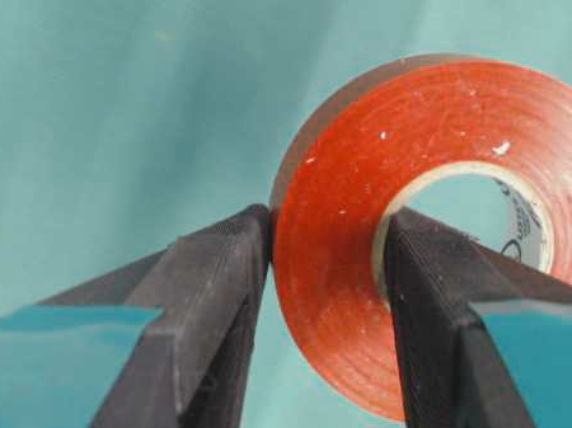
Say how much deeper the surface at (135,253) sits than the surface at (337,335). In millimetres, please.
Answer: 85
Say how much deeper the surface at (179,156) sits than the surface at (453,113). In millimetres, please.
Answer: 92
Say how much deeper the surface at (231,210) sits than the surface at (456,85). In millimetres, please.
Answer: 99
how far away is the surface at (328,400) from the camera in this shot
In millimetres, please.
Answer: 256
